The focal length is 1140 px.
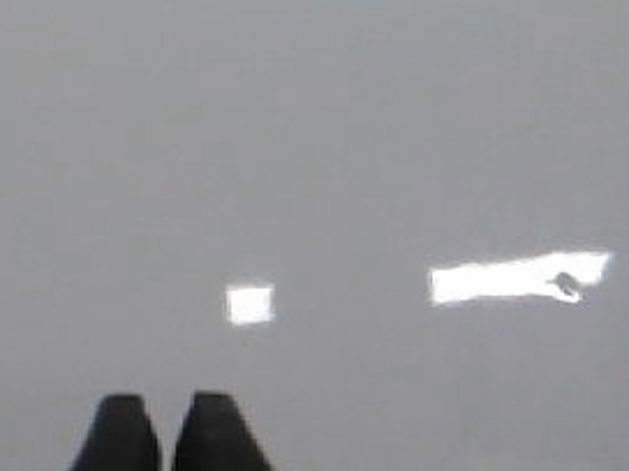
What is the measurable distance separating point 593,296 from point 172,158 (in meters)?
0.125

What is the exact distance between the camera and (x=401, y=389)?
1.084 feet

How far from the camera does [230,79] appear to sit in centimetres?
33.5

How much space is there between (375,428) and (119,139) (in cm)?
11.0

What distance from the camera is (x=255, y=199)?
1.088ft

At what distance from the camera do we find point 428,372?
331 mm

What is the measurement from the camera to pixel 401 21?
0.341 meters

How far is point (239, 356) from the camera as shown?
32.7 centimetres

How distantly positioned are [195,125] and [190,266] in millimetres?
42

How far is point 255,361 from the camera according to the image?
0.327m

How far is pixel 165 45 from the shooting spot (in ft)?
1.095

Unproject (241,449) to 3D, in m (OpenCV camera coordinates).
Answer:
(-0.006, 0.019, 0.102)

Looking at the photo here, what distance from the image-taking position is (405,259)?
334 millimetres

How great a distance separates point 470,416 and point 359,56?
0.107 m

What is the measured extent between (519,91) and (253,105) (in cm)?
7.7

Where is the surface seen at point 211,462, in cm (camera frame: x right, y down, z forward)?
(-0.9, 1.9, 9.8)

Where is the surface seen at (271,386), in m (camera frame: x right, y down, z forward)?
(-0.012, 0.043, 0.327)

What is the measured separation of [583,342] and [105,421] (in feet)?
0.826
